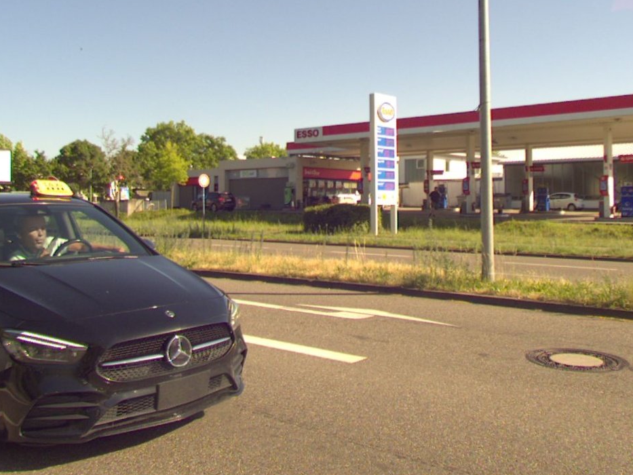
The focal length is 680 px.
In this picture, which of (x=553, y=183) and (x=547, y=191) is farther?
(x=553, y=183)

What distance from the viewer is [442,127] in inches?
1508

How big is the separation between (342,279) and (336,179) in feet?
158

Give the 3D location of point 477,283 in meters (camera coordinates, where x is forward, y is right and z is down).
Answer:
(9.69, 2.27, 0.62)

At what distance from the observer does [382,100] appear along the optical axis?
31307mm

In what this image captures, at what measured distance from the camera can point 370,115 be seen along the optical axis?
3095cm

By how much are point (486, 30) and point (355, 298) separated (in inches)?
167

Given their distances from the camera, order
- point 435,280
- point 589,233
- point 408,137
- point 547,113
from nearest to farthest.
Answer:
point 435,280
point 589,233
point 547,113
point 408,137

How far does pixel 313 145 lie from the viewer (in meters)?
46.4

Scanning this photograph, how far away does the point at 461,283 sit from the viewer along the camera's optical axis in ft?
32.8

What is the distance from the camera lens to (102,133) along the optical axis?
4525cm

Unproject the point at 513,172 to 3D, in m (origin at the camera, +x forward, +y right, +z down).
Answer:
(62.03, 17.99, -5.81)

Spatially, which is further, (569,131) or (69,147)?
(69,147)

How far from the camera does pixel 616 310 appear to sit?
8.19 meters

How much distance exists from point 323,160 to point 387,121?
25501 millimetres

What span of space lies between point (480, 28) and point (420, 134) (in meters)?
29.9

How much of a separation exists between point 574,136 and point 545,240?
17300 mm

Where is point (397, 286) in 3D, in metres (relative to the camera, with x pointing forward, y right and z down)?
(10.35, 1.22, 0.70)

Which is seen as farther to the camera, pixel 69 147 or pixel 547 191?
pixel 69 147

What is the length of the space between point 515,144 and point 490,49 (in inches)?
1573

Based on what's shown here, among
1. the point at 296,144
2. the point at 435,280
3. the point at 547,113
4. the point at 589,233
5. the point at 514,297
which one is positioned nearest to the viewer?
the point at 514,297

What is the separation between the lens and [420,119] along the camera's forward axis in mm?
39199

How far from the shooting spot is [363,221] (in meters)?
32.5
